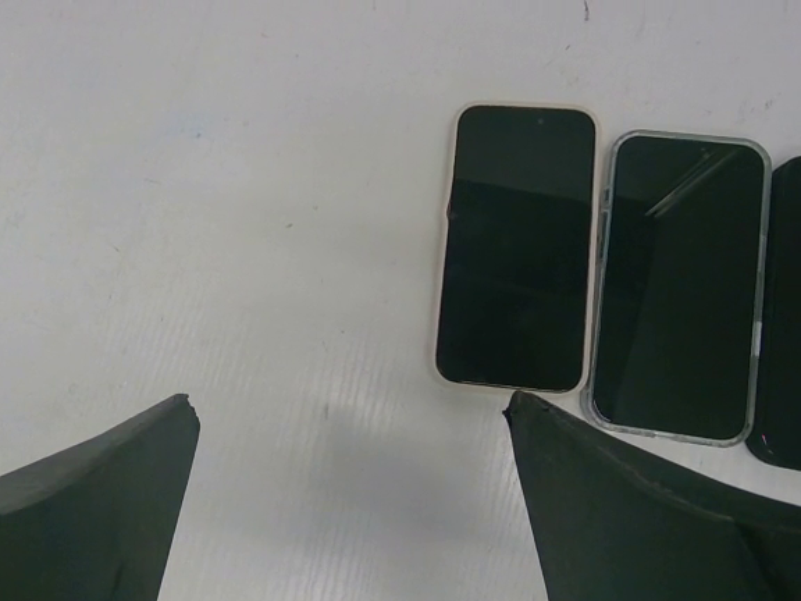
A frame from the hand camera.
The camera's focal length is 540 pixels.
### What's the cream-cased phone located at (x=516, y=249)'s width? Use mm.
69 mm

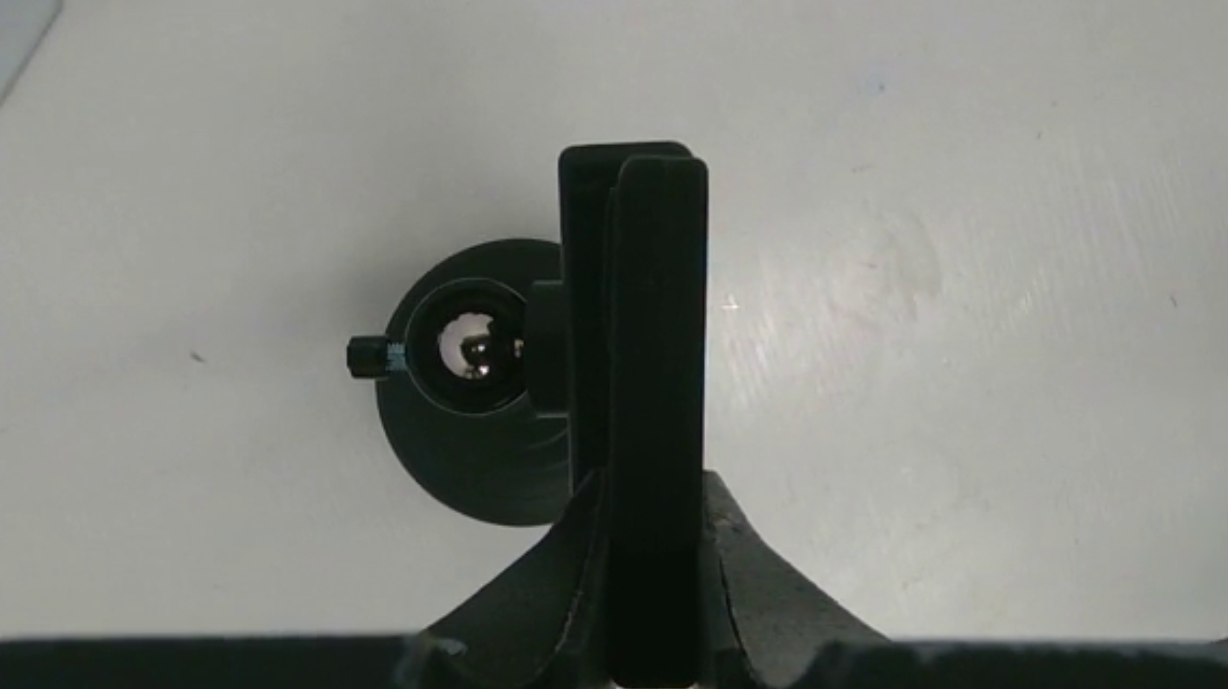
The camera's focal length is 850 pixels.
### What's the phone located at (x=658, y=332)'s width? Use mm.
12 mm

